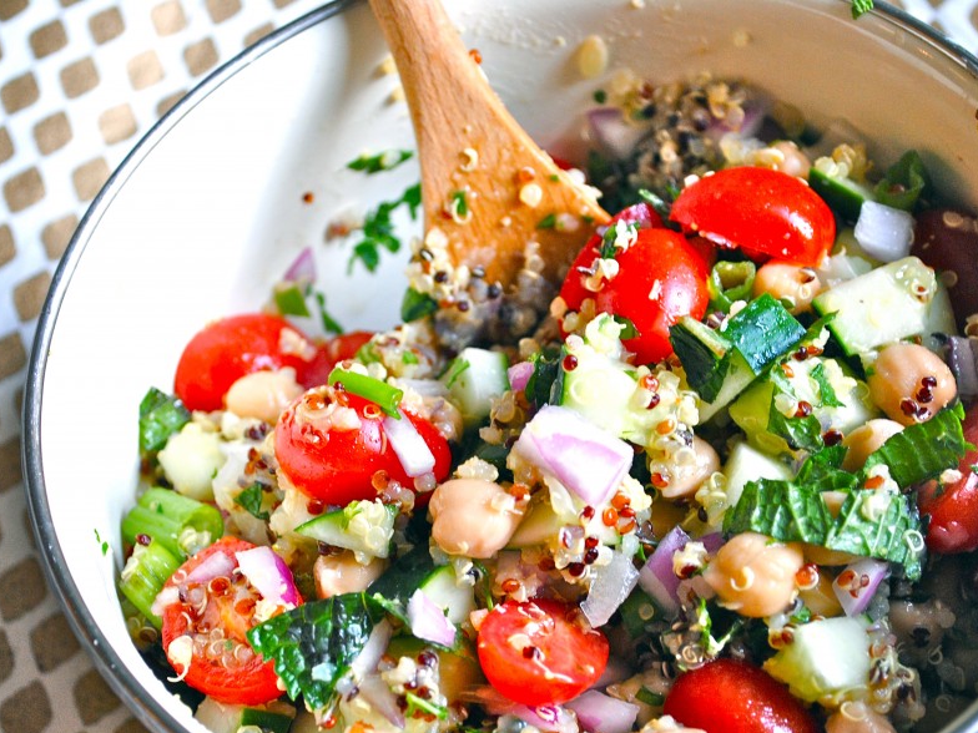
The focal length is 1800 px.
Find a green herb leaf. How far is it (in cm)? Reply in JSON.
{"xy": [316, 643], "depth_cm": 22.7}
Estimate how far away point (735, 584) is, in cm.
22.0
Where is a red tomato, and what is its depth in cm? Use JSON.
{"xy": [346, 446], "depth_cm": 23.6}
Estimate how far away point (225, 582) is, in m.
0.238
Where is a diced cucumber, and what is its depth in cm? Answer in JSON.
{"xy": [808, 393], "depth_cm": 23.4}
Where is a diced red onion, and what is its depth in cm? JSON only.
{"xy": [575, 454], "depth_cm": 22.7}
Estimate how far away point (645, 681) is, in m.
0.233
